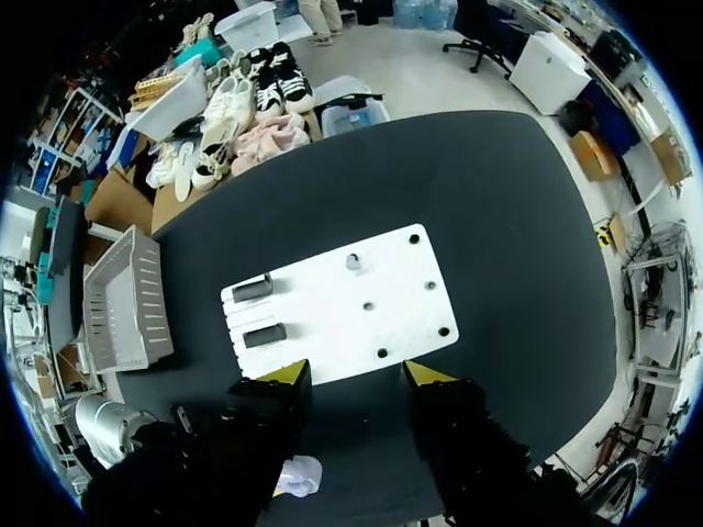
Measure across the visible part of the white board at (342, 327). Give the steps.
Physical span ≈ 16.1 cm
Opposite edges: (320, 254), (357, 375)
Span in pixels = √((357 − 320)² + (375 − 254)²) = 127 px
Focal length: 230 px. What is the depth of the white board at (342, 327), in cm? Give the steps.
Distance = focal length × physical span ÷ span in pixels = 230 × 16.1 ÷ 127 = 29.2 cm
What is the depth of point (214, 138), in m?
0.507
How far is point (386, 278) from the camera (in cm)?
28.3
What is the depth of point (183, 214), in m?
0.335
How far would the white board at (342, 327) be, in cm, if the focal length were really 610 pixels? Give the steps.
Distance = focal length × physical span ÷ span in pixels = 610 × 16.1 ÷ 127 = 77.3 cm
